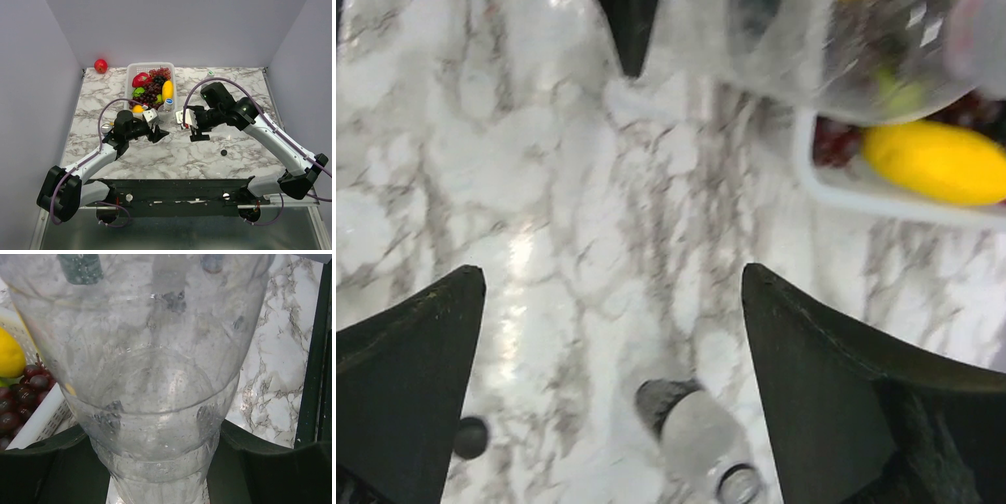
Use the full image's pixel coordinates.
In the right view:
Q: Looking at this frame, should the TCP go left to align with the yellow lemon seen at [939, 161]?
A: no
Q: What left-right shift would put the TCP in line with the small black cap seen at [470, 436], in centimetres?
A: left by 11.7 centimetres
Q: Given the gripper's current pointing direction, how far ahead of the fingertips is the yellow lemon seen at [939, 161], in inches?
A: ~7.3 inches
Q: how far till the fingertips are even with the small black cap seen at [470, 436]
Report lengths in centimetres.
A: ~3.7 centimetres
